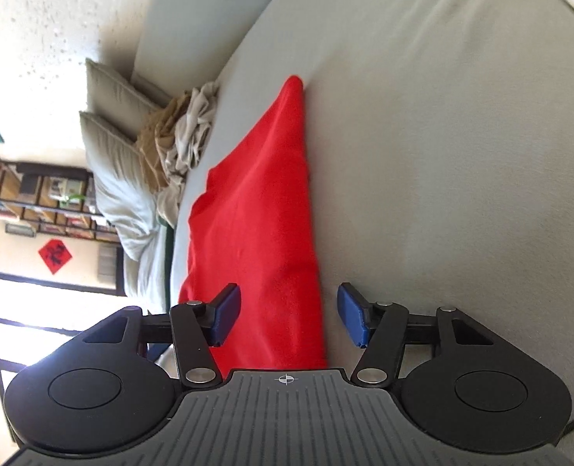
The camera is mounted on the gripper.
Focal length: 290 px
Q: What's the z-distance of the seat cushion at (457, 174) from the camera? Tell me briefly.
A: Looks like 5.0 in.
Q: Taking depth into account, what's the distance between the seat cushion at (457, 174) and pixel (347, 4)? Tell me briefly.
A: Somewhere around 8.6 in.
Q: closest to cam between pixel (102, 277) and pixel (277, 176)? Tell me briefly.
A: I'd say pixel (277, 176).
